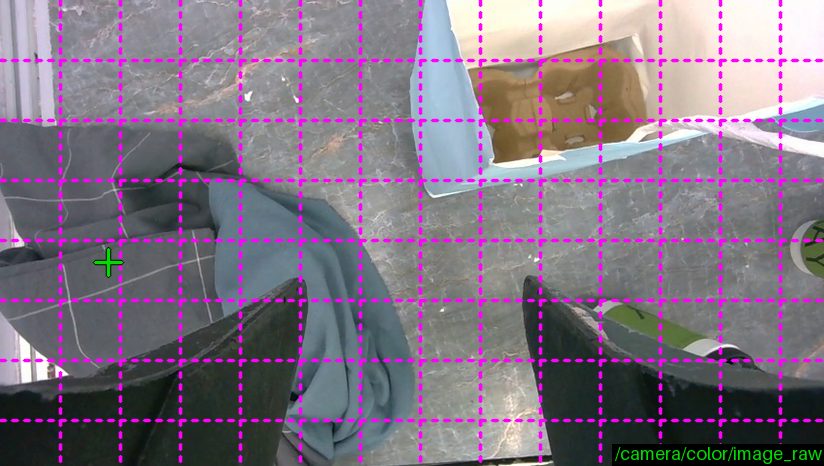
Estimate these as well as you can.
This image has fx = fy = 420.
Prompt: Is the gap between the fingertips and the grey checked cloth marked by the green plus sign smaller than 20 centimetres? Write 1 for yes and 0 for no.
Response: 0

